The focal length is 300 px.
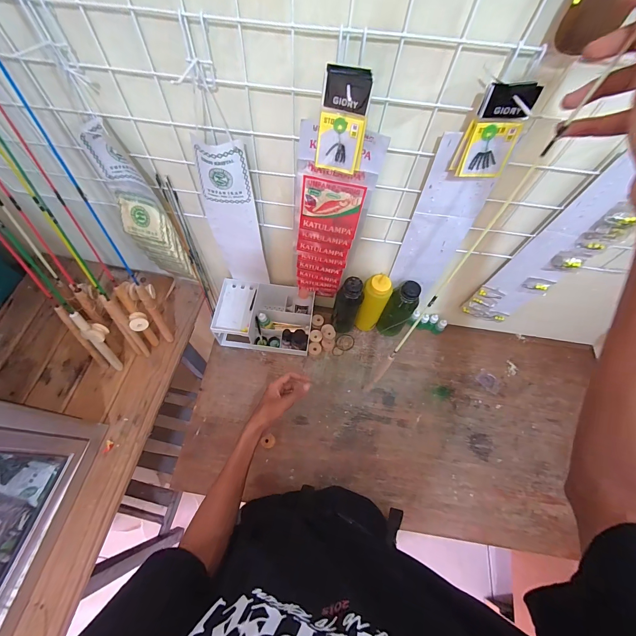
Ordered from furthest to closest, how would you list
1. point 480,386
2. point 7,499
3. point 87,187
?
1. point 480,386
2. point 87,187
3. point 7,499

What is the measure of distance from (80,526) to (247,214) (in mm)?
629

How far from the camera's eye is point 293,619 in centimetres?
23.6

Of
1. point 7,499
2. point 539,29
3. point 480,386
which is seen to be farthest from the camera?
point 480,386

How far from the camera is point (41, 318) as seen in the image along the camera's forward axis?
673mm

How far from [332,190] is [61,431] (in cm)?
61.4

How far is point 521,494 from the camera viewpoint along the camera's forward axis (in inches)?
26.01

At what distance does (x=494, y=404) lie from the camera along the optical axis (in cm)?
74.7

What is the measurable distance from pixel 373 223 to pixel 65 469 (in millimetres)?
695

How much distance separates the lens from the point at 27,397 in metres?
0.597

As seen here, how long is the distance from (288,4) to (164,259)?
488 millimetres

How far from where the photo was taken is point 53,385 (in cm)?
62.0

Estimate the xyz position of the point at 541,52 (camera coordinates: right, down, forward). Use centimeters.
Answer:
(22.3, -26.4, 33.1)

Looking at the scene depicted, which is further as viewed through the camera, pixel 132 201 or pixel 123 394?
pixel 123 394

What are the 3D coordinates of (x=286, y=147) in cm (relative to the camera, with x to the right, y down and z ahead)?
(-4.7, -24.6, 45.3)

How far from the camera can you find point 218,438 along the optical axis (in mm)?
657

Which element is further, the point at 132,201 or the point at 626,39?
the point at 132,201

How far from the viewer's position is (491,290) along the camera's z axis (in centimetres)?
66.4

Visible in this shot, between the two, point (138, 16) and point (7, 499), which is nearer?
point (138, 16)

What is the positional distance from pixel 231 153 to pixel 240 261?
0.883ft

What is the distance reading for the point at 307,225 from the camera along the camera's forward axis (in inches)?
21.40

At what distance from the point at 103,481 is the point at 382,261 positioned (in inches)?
27.70

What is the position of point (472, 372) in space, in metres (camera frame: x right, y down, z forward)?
(0.386, 0.141, 0.780)
